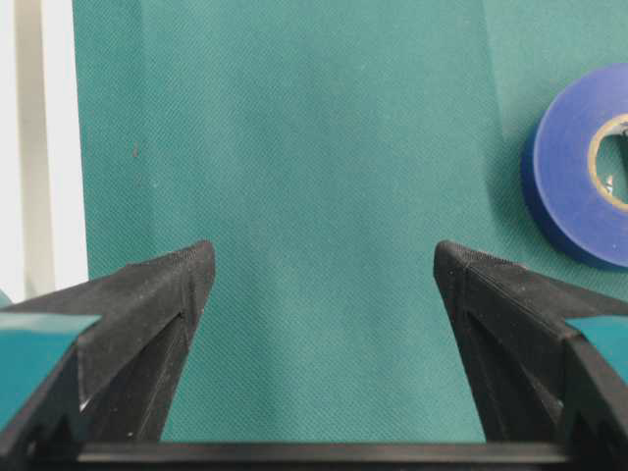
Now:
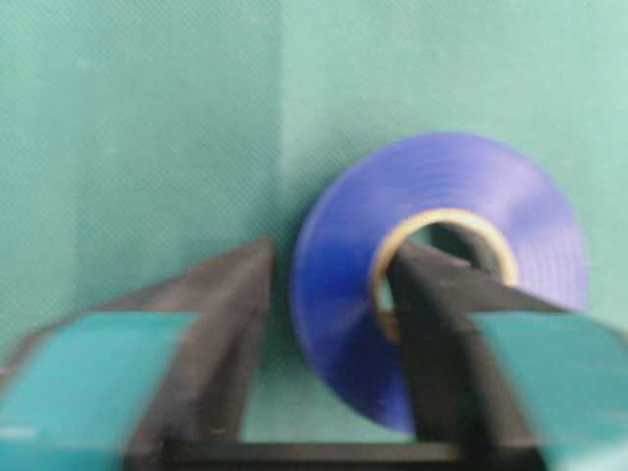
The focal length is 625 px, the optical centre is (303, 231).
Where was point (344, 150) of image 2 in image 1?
[543, 96]
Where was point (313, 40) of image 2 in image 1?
[508, 31]
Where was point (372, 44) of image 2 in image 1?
[549, 27]
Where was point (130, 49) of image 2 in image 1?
[391, 55]
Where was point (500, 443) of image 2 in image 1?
on the gripper
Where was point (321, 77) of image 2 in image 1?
[518, 52]
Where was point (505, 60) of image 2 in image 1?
out of view
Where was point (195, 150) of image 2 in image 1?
[442, 110]
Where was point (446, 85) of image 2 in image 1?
[606, 44]
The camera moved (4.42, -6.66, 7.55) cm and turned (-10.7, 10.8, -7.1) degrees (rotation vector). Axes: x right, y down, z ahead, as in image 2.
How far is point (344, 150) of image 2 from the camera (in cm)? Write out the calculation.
Same point in image 1: (543, 96)
Lens distortion: small
Corrected for the turn = (543, 96) rotated by (10.7, -10.8, 7.1) degrees = (446, 3)
Disparity in y = 3 - 150 = -147 px
Pixels from centre = 3 - 231 = -228 px
Depth = (focal length * move down - pixels from centre * move ahead) / disparity = (625 * (-6.66) - (-228) * 7.55) / (-147) = (-4162.5 - (-1721.4)) / (-147) = -2441.1 / (-147) = 16.6 cm
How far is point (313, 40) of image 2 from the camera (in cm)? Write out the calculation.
Same point in image 1: (508, 31)
Lens distortion: small
Corrected for the turn = (508, 31) rotated by (10.7, -10.8, 7.1) degrees = (425, -73)
Disparity in y = -73 - 40 = -113 px
Pixels from centre = -73 - 231 = -304 px
Depth = (focal length * move down - pixels from centre * move ahead) / disparity = (625 * (-6.66) - (-304) * 7.55) / (-113) = (-4162.5 - (-2295.2)) / (-113) = -1867.3 / (-113) = 16.5 cm
